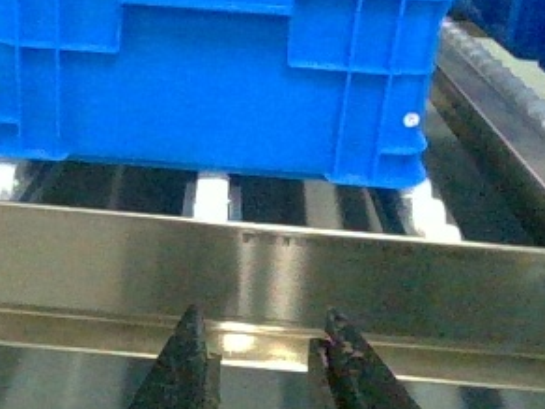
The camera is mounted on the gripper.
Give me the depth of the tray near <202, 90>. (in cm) About 48.1cm.
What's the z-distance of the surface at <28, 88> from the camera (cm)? About 47.3cm.
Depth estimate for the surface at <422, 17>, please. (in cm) About 46.4cm.
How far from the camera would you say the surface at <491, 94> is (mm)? About 701mm.
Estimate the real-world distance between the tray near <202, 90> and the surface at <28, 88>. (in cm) About 11.3cm.
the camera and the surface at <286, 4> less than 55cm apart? Yes.
